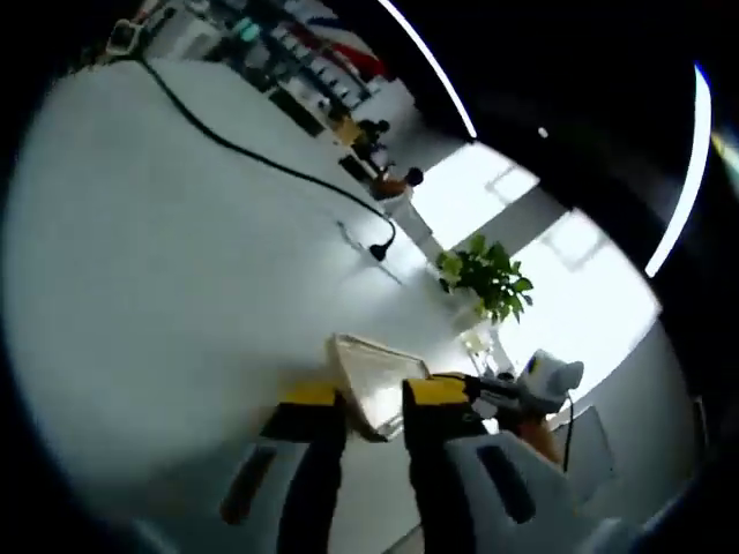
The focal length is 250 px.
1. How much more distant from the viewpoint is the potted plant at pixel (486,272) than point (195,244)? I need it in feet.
2.5 feet
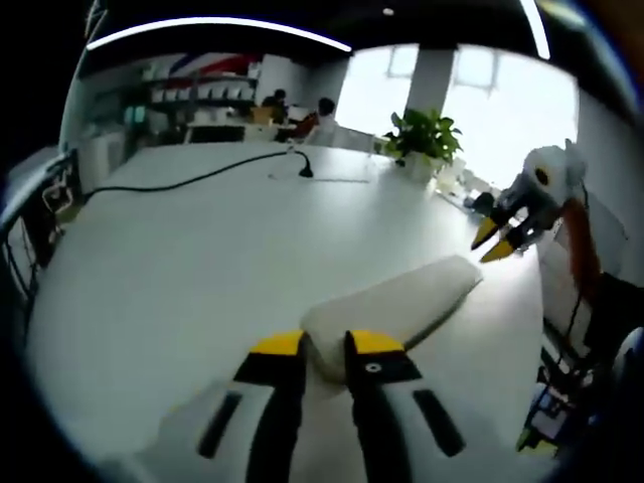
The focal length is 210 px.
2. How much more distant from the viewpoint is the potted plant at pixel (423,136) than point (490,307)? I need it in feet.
1.9 feet
